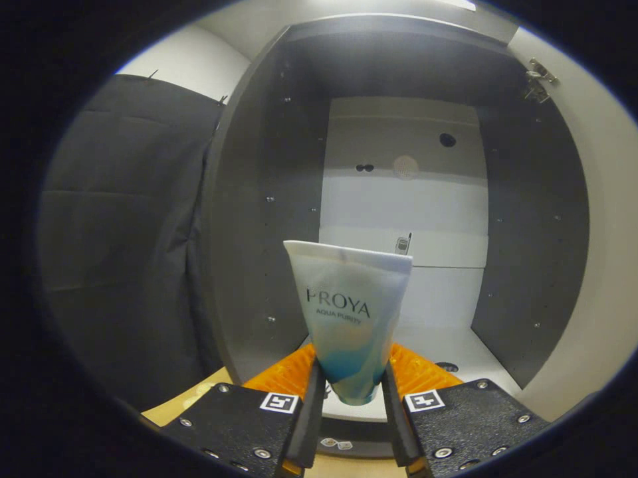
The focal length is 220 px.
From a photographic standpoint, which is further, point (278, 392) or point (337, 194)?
point (337, 194)

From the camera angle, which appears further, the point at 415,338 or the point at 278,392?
the point at 415,338

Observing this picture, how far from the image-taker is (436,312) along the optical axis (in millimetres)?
375

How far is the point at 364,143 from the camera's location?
41.9cm

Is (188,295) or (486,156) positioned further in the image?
(188,295)

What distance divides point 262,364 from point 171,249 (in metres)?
0.705

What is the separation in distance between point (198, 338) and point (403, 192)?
900mm

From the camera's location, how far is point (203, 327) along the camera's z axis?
2.214 feet

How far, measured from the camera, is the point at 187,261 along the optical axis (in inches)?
28.82

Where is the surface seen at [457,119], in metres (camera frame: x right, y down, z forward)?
(0.299, -0.328, 0.352)

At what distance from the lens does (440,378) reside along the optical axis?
0.239 feet

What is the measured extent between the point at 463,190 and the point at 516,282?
0.234m

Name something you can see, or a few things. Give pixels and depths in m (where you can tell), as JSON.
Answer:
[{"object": "open cabinet", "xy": [258, 218], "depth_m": 0.244}, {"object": "black cloth wall", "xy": [123, 245]}, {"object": "white-and-blue cosmetic tube", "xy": [347, 311], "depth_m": 0.078}, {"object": "white floor", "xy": [443, 346], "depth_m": 0.308}, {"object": "wooden tabletop", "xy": [191, 401]}, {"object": "cabinet door", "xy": [616, 253]}]

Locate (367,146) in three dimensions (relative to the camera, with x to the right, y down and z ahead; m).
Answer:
(0.094, -0.228, 0.417)

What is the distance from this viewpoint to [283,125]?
0.873 feet

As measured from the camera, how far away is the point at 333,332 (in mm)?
84

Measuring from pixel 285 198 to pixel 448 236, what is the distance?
1.008ft

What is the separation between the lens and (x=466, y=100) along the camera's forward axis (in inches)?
12.65
